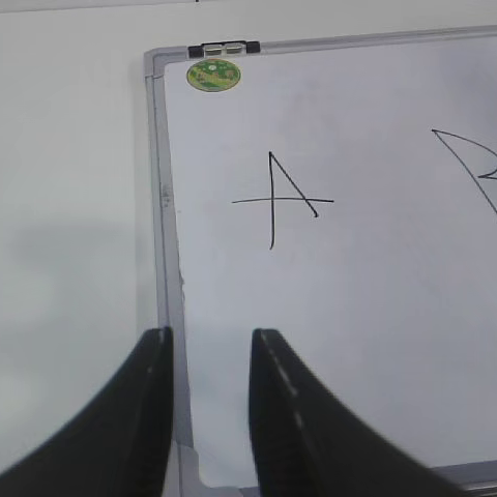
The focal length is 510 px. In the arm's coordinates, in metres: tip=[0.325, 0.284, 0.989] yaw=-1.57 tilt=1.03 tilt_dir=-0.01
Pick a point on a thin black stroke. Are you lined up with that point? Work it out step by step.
Thin black stroke: at (437, 132)
Going straight down, the gripper lands: below the picture
Offset right in the picture ≈ 0.214 m
Offset up in the picture ≈ 0.318 m
Picture right, in the arm's axes = (cos(yaw), sin(yaw)) = (cos(-1.57), sin(-1.57)) = (0.001, -1.000)
Picture up, in the arm's axes = (-sin(yaw), cos(yaw)) = (1.000, 0.001)
Move = offset right * picture right + offset up * picture up = 0.214 * (0.001, -1.000) + 0.318 * (1.000, 0.001) = (0.318, -0.214) m
New position = tip + move = (0.325, 0.284) + (0.318, -0.214) = (0.643, 0.070) m
Distance to move = sqrt(0.318^2 + (-0.214)^2) = 0.383 m
Lined up (within 0.02 m)? 0.383 >= 0.02, so no
